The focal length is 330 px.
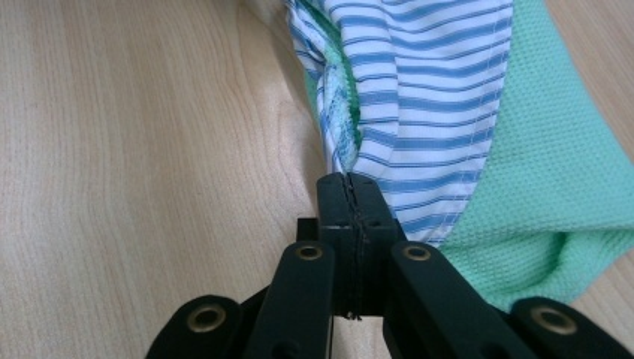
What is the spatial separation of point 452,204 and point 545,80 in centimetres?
8.3

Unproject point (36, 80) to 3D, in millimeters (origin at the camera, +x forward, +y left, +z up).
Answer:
(131, 113, 40)

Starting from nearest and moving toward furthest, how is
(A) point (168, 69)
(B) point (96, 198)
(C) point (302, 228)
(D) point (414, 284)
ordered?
(D) point (414, 284)
(C) point (302, 228)
(B) point (96, 198)
(A) point (168, 69)

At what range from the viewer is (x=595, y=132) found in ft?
0.452

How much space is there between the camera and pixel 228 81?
0.143 m

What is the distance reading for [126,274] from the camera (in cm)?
11.3

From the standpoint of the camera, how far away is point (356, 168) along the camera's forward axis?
97 mm

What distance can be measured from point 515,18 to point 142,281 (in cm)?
18.9

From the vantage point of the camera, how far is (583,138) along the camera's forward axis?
0.136 meters

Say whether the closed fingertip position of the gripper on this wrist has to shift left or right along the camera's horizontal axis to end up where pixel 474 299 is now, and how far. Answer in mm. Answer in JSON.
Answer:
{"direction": "right", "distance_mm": 20}

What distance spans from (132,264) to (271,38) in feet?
0.371

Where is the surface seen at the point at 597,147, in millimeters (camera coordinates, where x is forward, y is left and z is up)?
(135, -118, 13)

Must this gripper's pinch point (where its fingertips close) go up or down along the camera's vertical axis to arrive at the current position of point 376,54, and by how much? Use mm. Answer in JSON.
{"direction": "up", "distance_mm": 46}

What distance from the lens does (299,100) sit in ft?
0.475

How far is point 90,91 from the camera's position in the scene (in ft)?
0.434

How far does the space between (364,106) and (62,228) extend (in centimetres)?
11.3

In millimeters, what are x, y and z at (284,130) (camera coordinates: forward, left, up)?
(139, 13, 21)

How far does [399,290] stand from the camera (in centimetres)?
6.7

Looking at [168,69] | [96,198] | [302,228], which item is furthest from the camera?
[168,69]

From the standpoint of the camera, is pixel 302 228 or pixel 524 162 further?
pixel 524 162

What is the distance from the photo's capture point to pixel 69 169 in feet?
0.399

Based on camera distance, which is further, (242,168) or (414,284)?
(242,168)

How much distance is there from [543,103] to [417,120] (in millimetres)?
66

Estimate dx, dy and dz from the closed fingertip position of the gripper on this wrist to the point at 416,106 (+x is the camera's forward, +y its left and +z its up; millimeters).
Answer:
(7, -28, 33)

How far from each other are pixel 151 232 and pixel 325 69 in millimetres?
85

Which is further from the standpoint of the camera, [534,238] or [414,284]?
[534,238]

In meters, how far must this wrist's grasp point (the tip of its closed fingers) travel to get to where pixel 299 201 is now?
0.024
